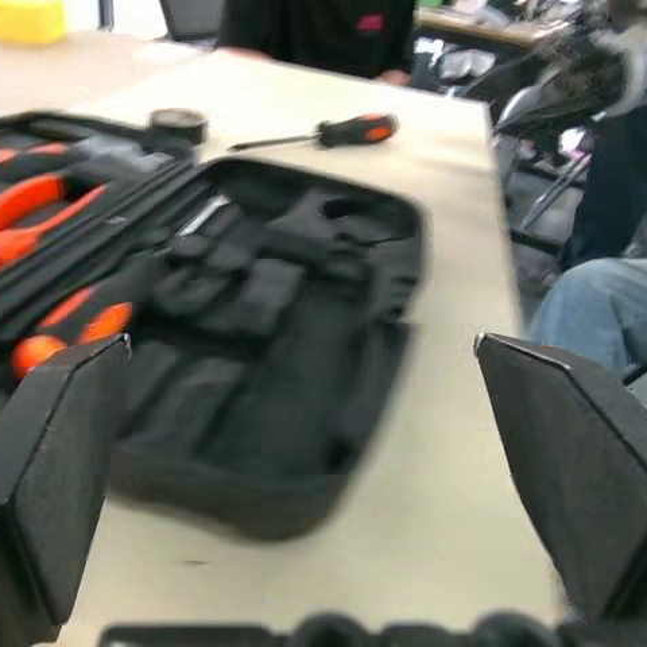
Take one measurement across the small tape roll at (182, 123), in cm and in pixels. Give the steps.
True size ≈ 5.0 cm
Edge pixels: (151, 115), (207, 131)
Size in the image = √((207 - 151)² + (131 - 115)²) = 58 px
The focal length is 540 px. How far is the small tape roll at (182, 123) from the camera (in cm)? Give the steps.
Distance = focal length · true size / size in the image = 540 · 5.0 / 58 = 46.6 cm
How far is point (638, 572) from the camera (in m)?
0.061
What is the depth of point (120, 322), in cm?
20.6
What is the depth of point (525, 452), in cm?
8.6
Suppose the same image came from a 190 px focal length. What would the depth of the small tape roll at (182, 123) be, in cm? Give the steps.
Distance = focal length · true size / size in the image = 190 · 5.0 / 58 = 16.4 cm
